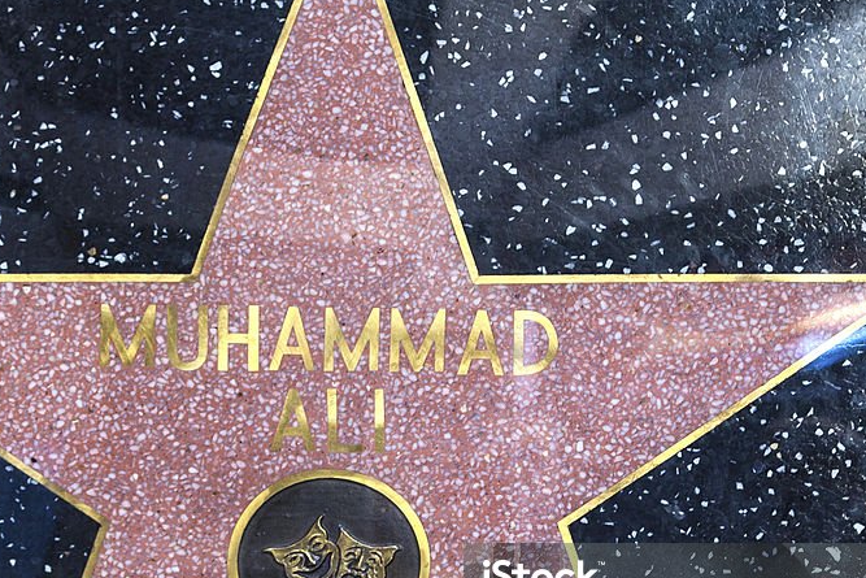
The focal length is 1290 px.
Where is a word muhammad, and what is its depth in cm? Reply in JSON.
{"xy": [326, 352], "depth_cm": 99.0}
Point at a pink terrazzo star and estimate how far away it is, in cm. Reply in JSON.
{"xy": [217, 452], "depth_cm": 99.2}
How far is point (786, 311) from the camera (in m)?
0.988
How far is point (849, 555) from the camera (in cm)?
98.7
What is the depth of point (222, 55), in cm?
99.5
